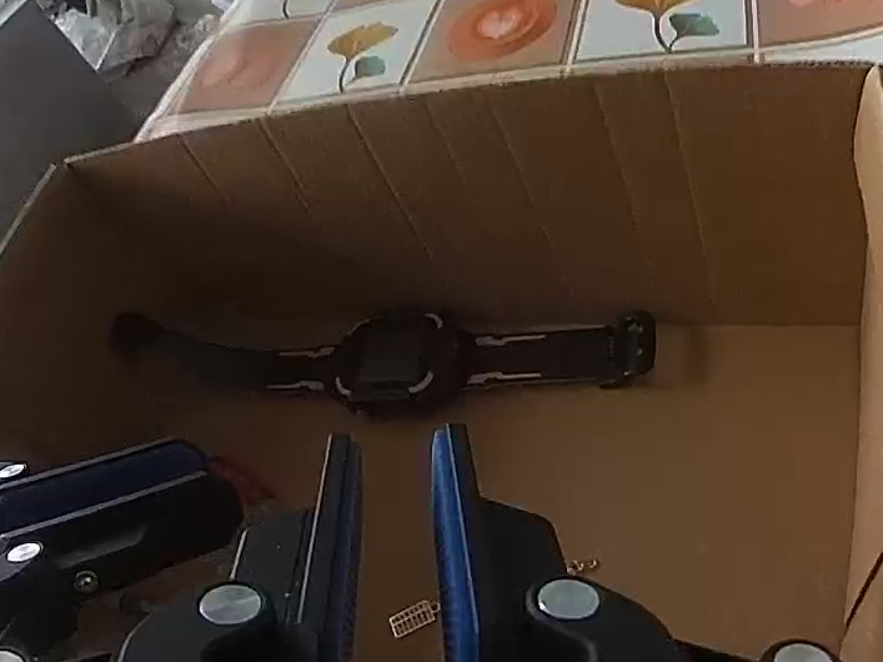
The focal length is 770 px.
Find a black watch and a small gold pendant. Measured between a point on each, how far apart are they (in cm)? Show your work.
Black watch: at (397, 375), depth ~ 28.2 cm
Small gold pendant: at (412, 618), depth ~ 23.6 cm
Gap in the image plane ~ 7.6 cm
Depth gap = 28.2 - 23.6 = 4.6 cm
Straight-line distance = sqrt(gap in the image plane**2 + depth gap**2) = sqrt(7.6**2 + 4.6**2) = 8.9 cm
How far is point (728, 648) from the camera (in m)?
0.186
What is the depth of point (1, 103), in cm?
137.4
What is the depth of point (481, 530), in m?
0.094
